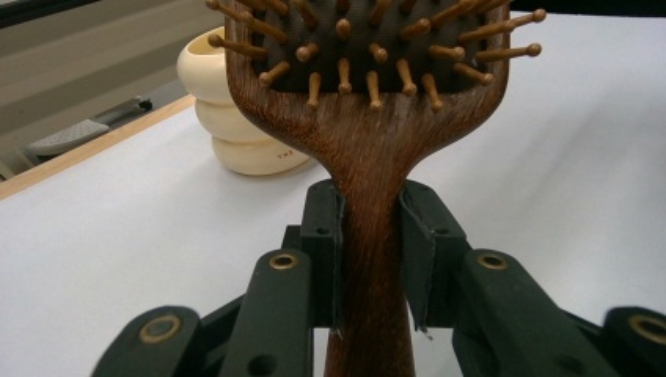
In this image, which is closer: the surface at (126, 250) or the surface at (46, 24)?
the surface at (126, 250)
Please tell me the depth of the surface at (43, 333) as seen from the camera.
20.0 cm
Along the viewing direction, how far away is the surface at (121, 19)?
116.0 cm
how far away is the surface at (27, 338) from the camera in this shot
20.0 cm
camera to the surface at (373, 225) longer than camera to the surface at (548, 146)?
no
